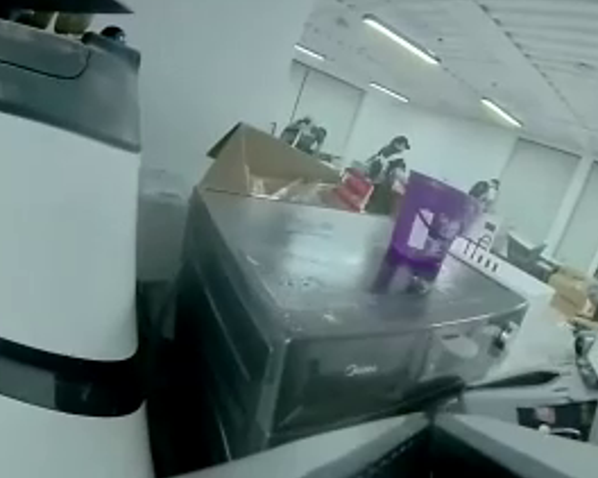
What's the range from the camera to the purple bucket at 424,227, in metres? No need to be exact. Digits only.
0.68

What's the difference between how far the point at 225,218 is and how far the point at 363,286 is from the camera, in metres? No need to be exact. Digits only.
0.13

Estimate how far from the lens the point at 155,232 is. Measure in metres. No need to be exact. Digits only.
1.22

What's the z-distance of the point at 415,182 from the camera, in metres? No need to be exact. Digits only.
0.70

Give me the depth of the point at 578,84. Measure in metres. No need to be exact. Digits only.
2.78

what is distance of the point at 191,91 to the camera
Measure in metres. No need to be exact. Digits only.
1.48

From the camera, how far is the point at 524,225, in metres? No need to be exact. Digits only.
4.08

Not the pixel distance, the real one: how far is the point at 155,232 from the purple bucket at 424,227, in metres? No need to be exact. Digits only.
0.93

